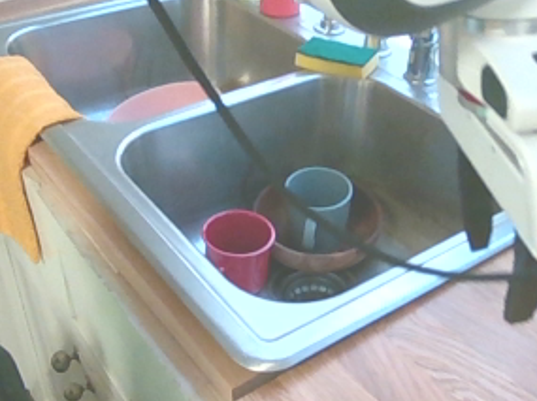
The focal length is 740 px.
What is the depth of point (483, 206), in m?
0.548
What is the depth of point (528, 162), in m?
0.376
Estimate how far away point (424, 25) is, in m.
0.349
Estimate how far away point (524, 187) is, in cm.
40.6
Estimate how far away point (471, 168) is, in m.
0.530
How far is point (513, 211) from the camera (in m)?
0.430
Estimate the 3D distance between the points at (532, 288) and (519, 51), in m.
0.162
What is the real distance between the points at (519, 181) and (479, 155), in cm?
6.9
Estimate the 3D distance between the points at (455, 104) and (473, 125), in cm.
4.1
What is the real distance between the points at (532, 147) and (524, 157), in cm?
0.7
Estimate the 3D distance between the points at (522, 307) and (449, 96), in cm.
15.6
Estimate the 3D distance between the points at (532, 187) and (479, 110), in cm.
10.6
